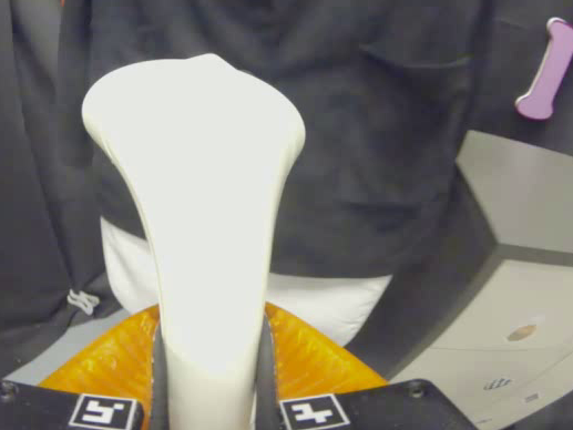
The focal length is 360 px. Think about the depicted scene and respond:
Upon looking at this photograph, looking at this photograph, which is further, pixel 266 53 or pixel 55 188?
pixel 55 188

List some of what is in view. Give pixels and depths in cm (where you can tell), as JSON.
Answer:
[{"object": "grey cabinet", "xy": [563, 257]}, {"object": "steamer", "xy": [195, 202], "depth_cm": 12.3}, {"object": "pale shirt hem", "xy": [325, 301], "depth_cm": 37.6}, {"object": "jacket", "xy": [297, 36], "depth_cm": 24.7}]

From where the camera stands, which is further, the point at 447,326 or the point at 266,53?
the point at 447,326

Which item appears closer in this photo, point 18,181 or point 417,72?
point 417,72

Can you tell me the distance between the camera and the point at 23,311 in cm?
102.3

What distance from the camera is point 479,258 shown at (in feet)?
0.905

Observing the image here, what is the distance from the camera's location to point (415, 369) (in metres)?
0.350

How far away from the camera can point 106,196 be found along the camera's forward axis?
338 millimetres

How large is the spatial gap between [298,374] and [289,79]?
0.240m

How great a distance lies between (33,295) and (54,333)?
0.783ft

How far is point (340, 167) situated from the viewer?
30.1 centimetres

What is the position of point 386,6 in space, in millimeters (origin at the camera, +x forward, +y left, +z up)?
(229, -86, 177)

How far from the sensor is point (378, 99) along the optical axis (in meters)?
0.267

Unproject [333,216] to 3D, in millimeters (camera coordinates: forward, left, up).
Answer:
(323, -42, -2)

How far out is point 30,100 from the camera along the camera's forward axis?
0.737m

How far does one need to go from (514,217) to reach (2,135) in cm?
103.2

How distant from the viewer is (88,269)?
122.3 centimetres

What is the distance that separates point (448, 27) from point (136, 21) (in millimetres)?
260
